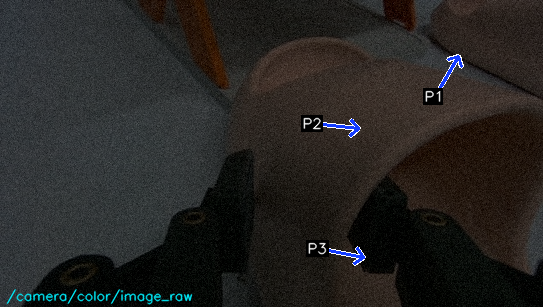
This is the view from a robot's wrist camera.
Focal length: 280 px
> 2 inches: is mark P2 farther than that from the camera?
Yes
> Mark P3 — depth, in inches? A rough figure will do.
About 3 inches
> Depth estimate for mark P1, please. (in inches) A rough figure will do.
About 12 inches
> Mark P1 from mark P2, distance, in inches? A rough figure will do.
About 12 inches
